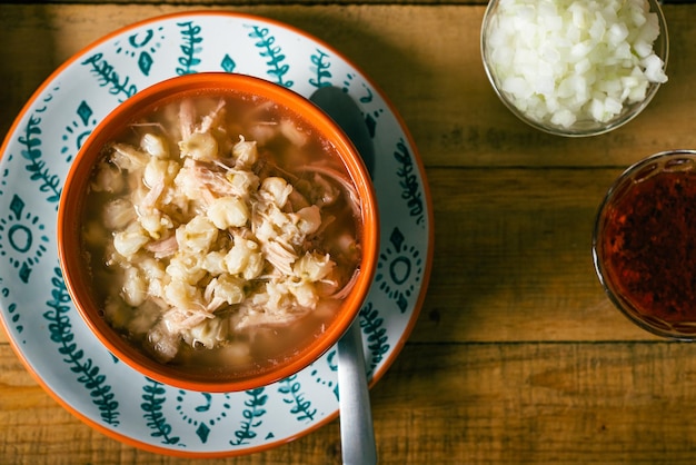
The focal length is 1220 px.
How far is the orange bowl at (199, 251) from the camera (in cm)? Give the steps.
Edges: (57, 231), (378, 231)
Actual size ≈ 17.2 cm
Size in the image = 378 - 57 = 321 px
Depth = focal length * actual size / size in the image = 1220 * 17.2 / 321 = 65.4 cm
